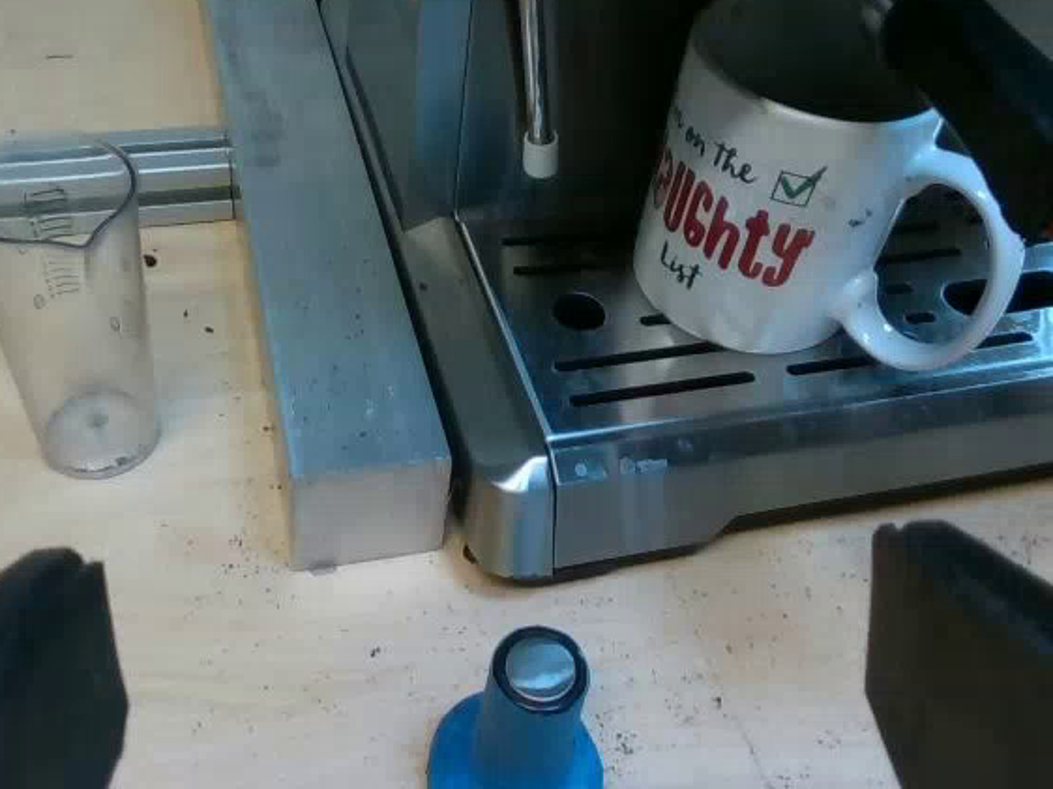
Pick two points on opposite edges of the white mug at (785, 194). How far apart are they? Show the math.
Real span ≈ 12.8 cm
Edges: (686, 49), (906, 371)
Apparent span = √((906 − 686)² + (371 − 49)²) = 390 px
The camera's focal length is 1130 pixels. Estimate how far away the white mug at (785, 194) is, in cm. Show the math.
Depth = focal length × real span / apparent span = 1130 × 12.8 / 390 = 37.1 cm
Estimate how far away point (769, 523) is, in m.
0.41
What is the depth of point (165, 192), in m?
0.48
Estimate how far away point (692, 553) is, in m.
0.40
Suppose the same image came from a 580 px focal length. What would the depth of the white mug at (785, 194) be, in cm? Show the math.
Depth = focal length × real span / apparent span = 580 × 12.8 / 390 = 19.0 cm
